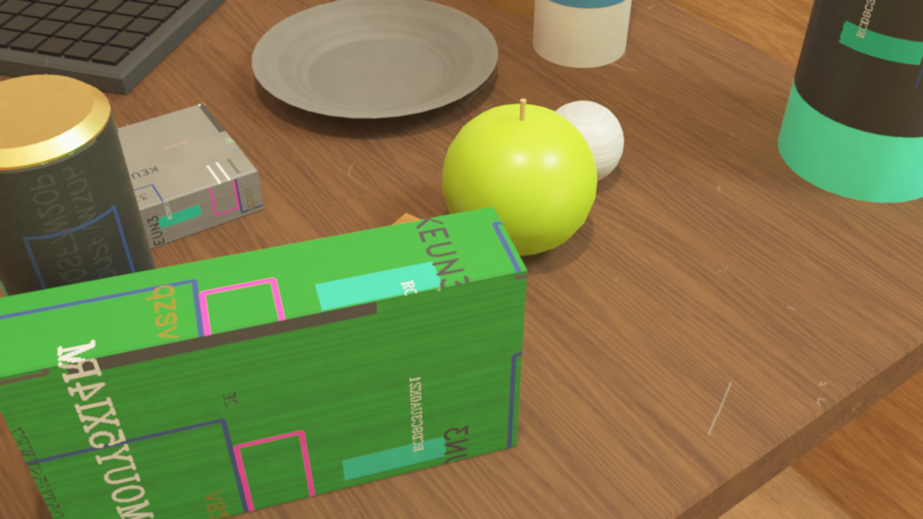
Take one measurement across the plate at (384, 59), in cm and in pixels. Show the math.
Actual span ≈ 14.6 cm
Endpoints: (252, 59), (497, 59)
Apparent span = 497 - 252 = 245 px
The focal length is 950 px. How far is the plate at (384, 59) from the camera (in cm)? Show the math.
Distance from the camera = focal length * actual span / apparent span = 950 * 14.6 / 245 = 56.6 cm
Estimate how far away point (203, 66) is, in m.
0.597
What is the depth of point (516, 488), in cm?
35.9
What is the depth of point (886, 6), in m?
0.430
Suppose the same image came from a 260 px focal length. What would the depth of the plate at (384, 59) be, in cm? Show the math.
Distance from the camera = focal length * actual span / apparent span = 260 * 14.6 / 245 = 15.5 cm
